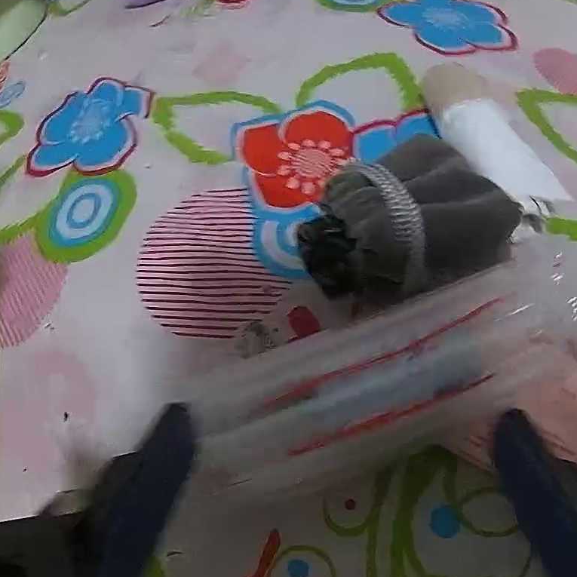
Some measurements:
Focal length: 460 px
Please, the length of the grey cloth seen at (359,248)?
That's around 6 cm.
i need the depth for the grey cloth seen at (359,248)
About 12 cm from the camera.
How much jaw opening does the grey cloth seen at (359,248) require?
4 cm wide.
